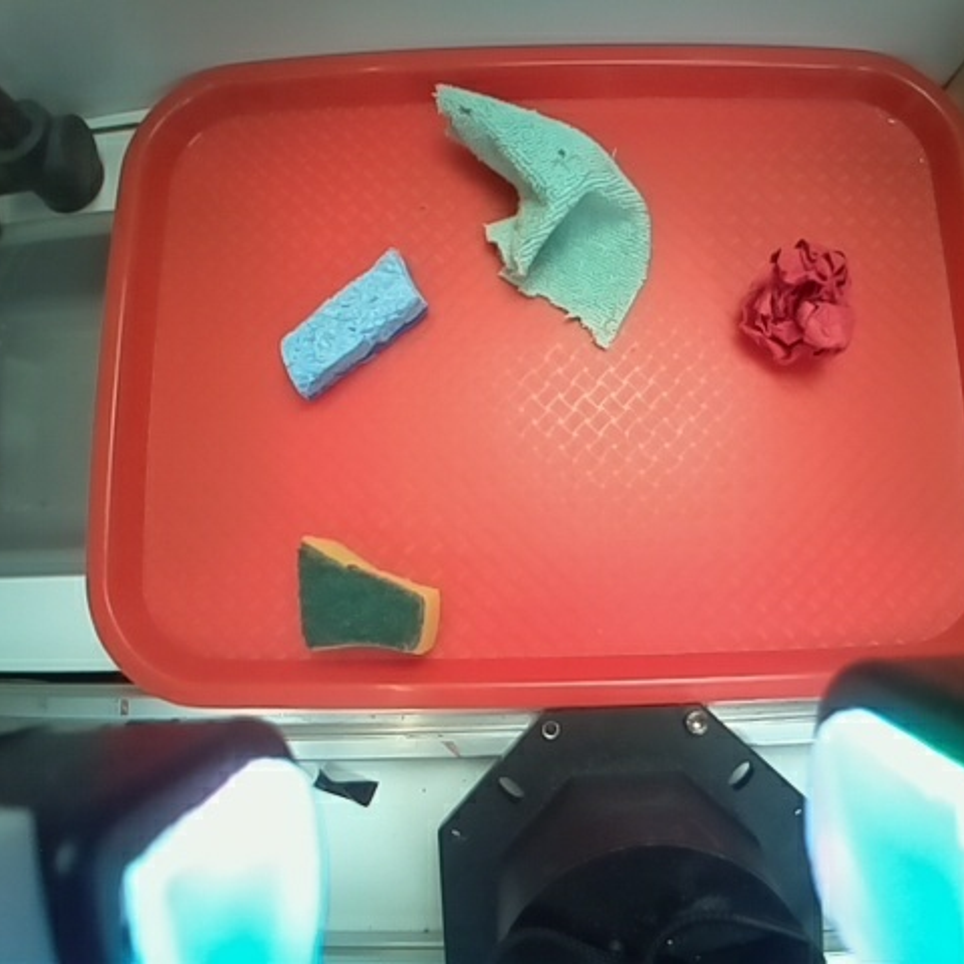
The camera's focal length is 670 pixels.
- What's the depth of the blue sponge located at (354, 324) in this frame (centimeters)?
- It's about 27.4 centimeters away.
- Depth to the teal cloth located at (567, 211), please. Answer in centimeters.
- Looks like 27.6 centimeters.
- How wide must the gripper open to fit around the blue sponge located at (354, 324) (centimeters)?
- My estimate is 2.8 centimeters.
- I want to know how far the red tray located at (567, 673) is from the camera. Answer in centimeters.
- Its depth is about 26.9 centimeters.
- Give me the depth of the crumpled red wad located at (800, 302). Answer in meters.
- Around 0.268 meters.
